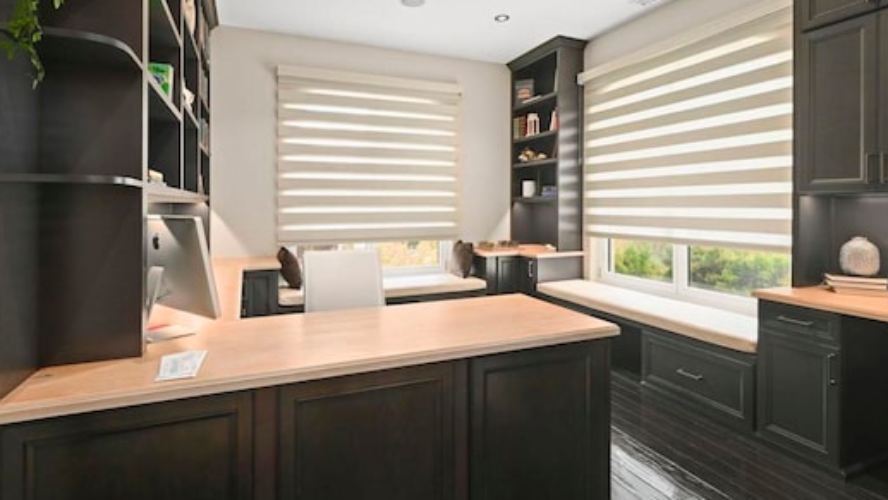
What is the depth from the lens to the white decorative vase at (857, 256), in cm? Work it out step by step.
Edges: (839, 257), (880, 257)
Real span across the view ~ 22.5 cm
Span in the image = 880 - 839 = 41 px
Focal length ~ 470 px
Distance = focal length * real span / span in the image = 470 * 22.5 / 41 = 257.9 cm
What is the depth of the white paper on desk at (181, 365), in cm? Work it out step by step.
Edges: (155, 380), (206, 351)
Real span across the view ~ 17.0 cm
Span in the image = sqrt((206 - 155)**2 + (380 - 351)**2) = 59 px
Distance = focal length * real span / span in the image = 470 * 17.0 / 59 = 135.4 cm
